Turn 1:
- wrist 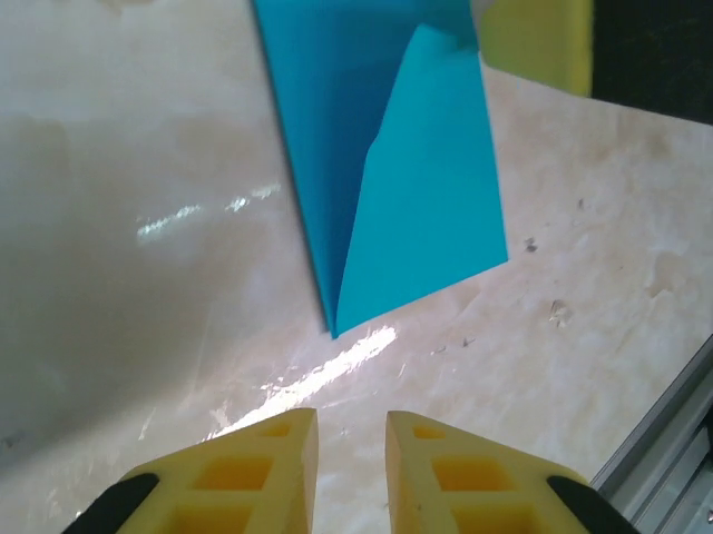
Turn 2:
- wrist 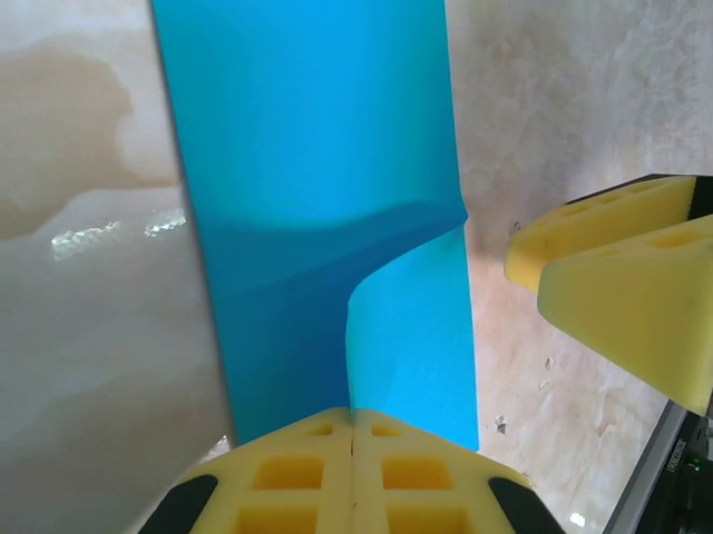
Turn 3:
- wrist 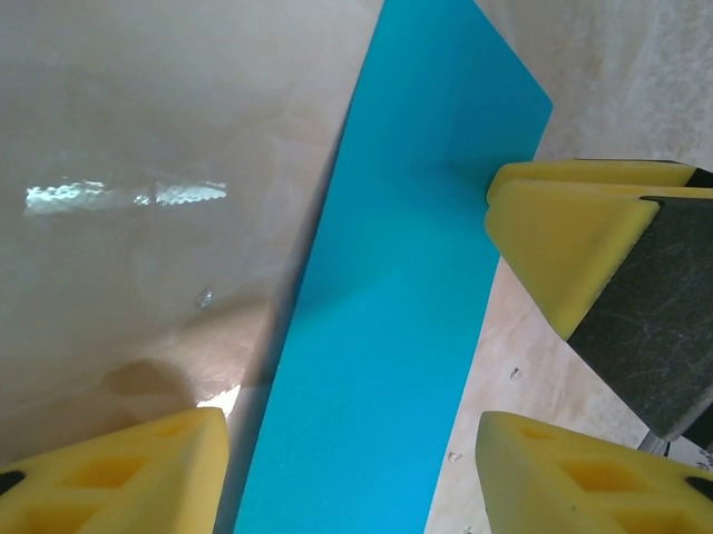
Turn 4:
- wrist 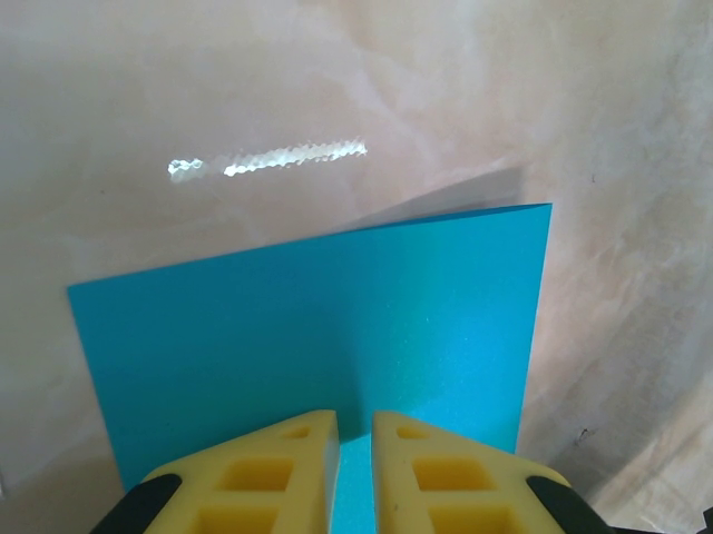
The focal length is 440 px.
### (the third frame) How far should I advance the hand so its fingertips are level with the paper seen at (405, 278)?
5.4 centimetres

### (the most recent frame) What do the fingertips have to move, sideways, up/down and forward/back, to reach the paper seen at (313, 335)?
0.8 centimetres to the left, 2.4 centimetres up and 0.1 centimetres forward

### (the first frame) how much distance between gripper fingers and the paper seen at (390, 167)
9.7 centimetres

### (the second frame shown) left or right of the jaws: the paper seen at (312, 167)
left

